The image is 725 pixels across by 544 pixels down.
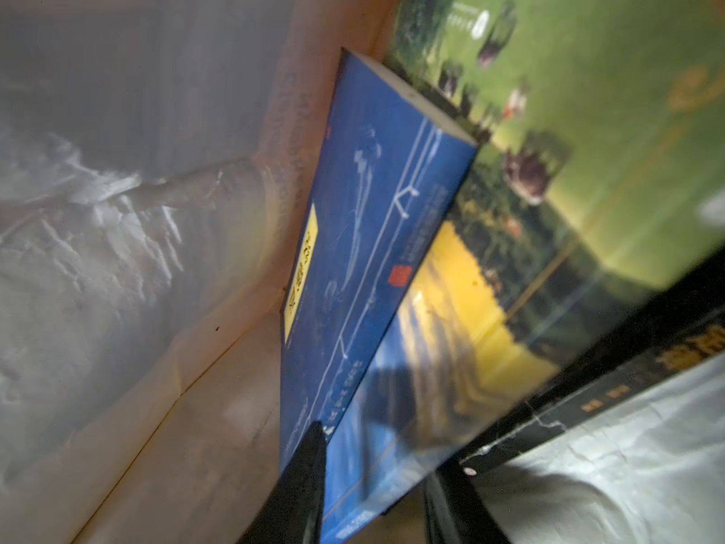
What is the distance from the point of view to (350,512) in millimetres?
99

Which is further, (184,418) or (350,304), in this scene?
(184,418)

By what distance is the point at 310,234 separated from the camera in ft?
0.602

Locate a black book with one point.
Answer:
(691,339)

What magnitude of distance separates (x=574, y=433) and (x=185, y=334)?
0.216m

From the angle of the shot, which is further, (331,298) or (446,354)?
(331,298)

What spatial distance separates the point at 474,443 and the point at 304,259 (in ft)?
0.443

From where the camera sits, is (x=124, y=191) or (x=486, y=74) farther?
(x=124, y=191)

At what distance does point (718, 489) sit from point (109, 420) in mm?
256

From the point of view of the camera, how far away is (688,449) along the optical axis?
10.8cm

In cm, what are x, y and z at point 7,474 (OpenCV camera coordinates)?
(-14.1, 7.5, 12.4)

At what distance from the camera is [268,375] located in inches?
10.14

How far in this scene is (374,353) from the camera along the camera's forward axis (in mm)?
99

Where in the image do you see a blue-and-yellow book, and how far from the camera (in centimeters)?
[432,376], 6.9 centimeters

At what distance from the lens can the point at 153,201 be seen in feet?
0.448

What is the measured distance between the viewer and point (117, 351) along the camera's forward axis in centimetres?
14.7

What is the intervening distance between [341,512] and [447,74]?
12.8 centimetres

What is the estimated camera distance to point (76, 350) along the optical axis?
0.131 m

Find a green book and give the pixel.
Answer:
(620, 141)

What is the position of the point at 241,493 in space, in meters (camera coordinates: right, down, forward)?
(-0.077, 0.131, 0.198)
